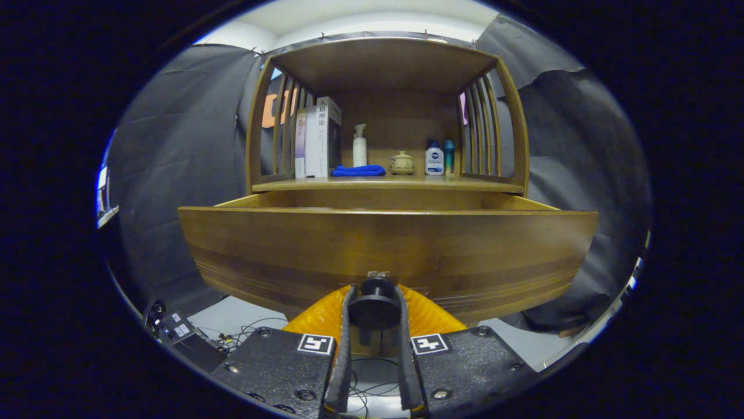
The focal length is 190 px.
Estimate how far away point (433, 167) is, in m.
0.581
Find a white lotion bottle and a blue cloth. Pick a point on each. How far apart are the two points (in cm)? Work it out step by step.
White lotion bottle: pixel (360, 141), depth ~ 56.3 cm
Blue cloth: pixel (365, 170), depth ~ 49.4 cm
Gap across the image ~ 13.4 cm
Depth gap = 56.3 - 49.4 = 6.9 cm
Distance = sqrt(gap across the image**2 + depth gap**2) = sqrt(13.4**2 + 6.9**2) = 15.1 cm
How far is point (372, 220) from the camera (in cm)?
13.3
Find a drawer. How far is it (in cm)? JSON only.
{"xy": [484, 249], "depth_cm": 13.8}
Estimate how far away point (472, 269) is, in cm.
14.2
